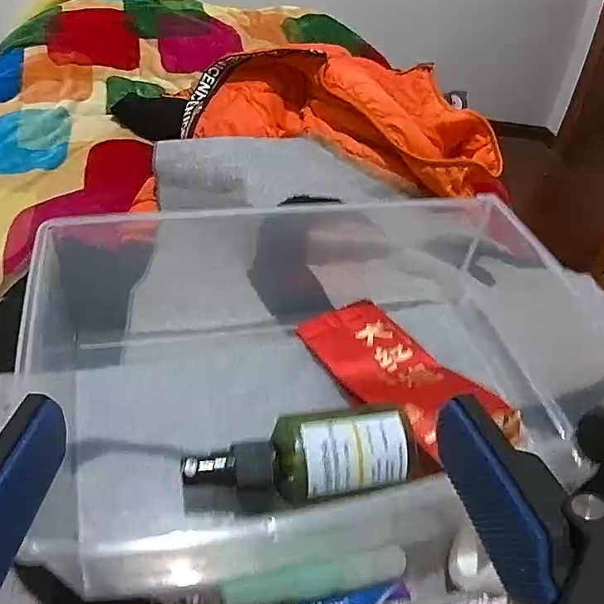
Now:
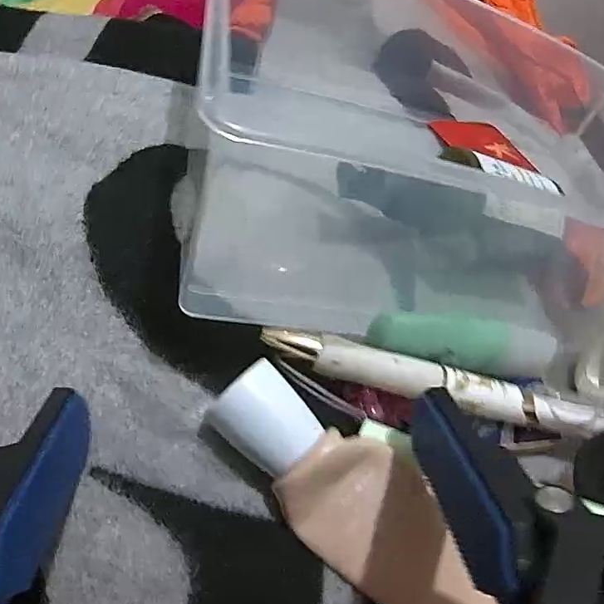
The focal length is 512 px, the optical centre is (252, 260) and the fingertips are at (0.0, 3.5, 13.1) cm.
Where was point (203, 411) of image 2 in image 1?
out of view
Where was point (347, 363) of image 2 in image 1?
out of view
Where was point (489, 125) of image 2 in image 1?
[367, 299]
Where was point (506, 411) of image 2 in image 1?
out of view
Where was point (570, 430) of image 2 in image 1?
out of view
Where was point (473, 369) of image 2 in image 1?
[319, 597]
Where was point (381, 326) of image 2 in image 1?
[222, 592]
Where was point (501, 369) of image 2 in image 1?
[349, 588]
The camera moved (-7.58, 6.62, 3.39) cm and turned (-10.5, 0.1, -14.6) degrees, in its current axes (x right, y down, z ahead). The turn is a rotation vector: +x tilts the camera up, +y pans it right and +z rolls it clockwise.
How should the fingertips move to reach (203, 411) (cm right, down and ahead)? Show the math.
Same point in image 1: out of view, so can't triangulate
Estimated depth ≈ 13.1 cm
Right of the camera = (x − centre x) × depth ÷ focal length = (203 − 252) × 13.1 ÷ 512 = -1.3 cm
Down from the camera = (y − centre y) × depth ÷ focal length = (411 − 260) × 13.1 ÷ 512 = 3.9 cm
From the fingertips = (right, down, depth) − fingertips = (-1.3, 3.9, 13.1) − (0.0, 3.5, 13.1) = (-1.3, 0.4, 0.0) cm
Between the fingers? yes
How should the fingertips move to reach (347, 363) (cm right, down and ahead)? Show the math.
Same point in image 1: out of view, so can't triangulate
Estimated depth ≈ 13.6 cm
Right of the camera = (x − centre x) × depth ÷ focal length = (347 − 252) × 13.6 ÷ 512 = 2.5 cm
Down from the camera = (y − centre y) × depth ÷ focal length = (363 − 260) × 13.6 ÷ 512 = 2.7 cm
From the fingertips = (right, down, depth) − fingertips = (2.5, 2.7, 13.6) − (0.0, 3.5, 13.1) = (2.5, -0.8, 0.5) cm
Between the fingers? maybe
